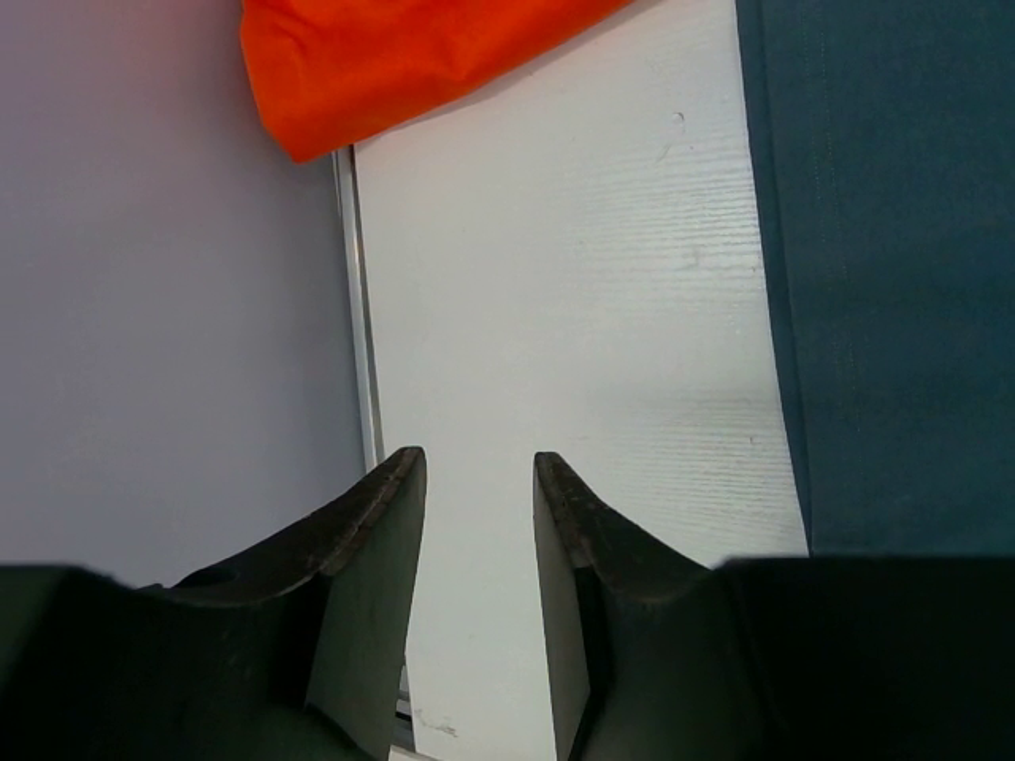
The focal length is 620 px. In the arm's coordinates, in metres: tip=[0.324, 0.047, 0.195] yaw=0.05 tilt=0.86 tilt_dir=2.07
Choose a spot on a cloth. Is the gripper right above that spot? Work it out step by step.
Cloth: at (340, 70)
Where the gripper would land: (655, 382)
Gap right in the image: about -0.160 m
Gap up in the image: about 0.161 m
Image right, in the arm's axes = (cos(yaw), sin(yaw)) = (cos(0.05), sin(0.05)) = (0.999, 0.050)
Image up, in the arm's axes = (-sin(yaw), cos(yaw)) = (-0.050, 0.999)
Move = gap right * image right + gap up * image up = -0.160 * (0.999, 0.050) + 0.161 * (-0.050, 0.999) = (-0.168, 0.153) m
Target = tip + move = (0.324, 0.047) + (-0.168, 0.153) = (0.156, 0.200) m
Length of the move = sqrt((-0.168)^2 + 0.153^2) = 0.227 m
Lined up (within 0.02 m)? 0.227 >= 0.02, so no
